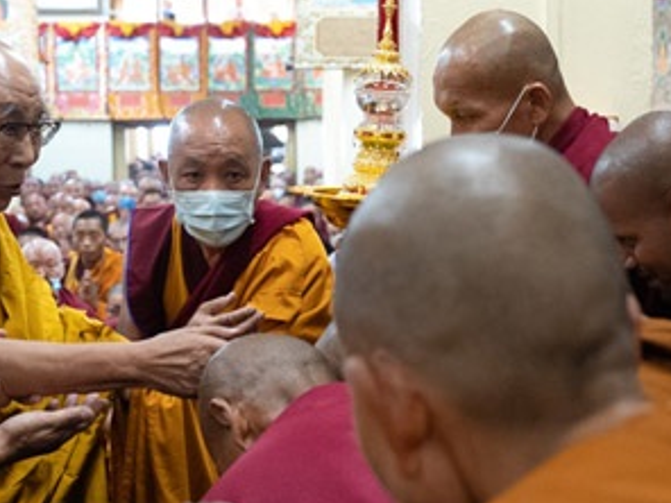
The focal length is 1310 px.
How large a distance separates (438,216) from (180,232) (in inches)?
96.5

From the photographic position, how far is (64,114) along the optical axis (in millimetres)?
18033

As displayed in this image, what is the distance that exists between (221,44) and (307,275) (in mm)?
14801

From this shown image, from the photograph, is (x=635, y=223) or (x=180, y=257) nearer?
(x=635, y=223)

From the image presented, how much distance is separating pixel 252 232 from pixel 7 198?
27.2 inches

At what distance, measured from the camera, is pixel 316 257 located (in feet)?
11.1

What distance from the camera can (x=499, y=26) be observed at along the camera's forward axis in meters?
3.16

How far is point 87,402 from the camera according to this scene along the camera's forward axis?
9.73 ft

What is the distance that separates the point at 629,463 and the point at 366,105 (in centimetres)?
243

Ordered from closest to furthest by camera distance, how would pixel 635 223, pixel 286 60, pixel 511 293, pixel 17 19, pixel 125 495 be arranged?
pixel 511 293
pixel 635 223
pixel 125 495
pixel 17 19
pixel 286 60

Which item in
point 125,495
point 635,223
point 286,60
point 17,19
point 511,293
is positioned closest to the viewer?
point 511,293

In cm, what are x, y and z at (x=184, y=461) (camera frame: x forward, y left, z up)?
(330, 37, -52)

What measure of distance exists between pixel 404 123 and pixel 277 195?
7.23 m

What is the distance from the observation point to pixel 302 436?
6.12ft

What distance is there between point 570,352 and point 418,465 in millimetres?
179

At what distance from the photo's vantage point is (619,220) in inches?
107

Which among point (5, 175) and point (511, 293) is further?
point (5, 175)

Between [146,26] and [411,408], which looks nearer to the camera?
[411,408]

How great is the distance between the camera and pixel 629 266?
109 inches

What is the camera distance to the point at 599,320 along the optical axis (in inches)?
44.7

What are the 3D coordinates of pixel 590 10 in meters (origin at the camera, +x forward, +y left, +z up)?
(3.55, -0.70, 0.66)

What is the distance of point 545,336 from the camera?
1115 mm

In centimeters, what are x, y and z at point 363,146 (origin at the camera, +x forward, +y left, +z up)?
(344, -8, 28)
